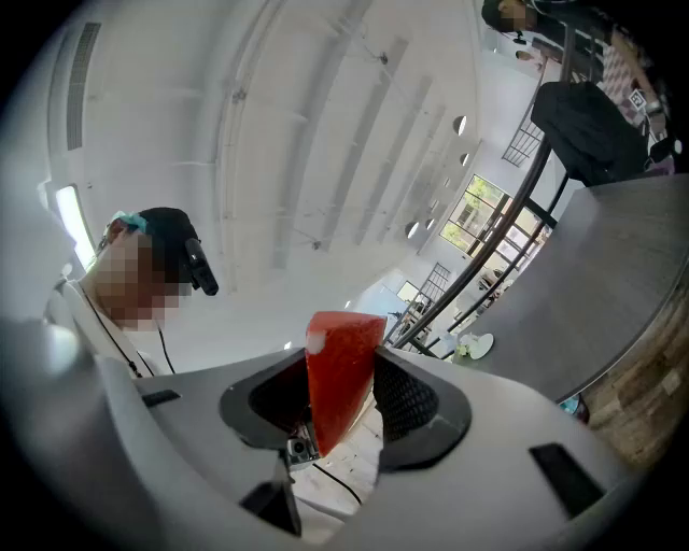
> What is the depth value of the spot at column 466, row 213, in meters? A rough figure will do.
6.2 metres
> What is the depth value of the spot at column 389, row 135, in meters? A rough figure will do.
3.1 metres
> Which sits closer to the camera, the spot at column 451, row 138 or the spot at column 247, row 226, in this frame?
The spot at column 247, row 226
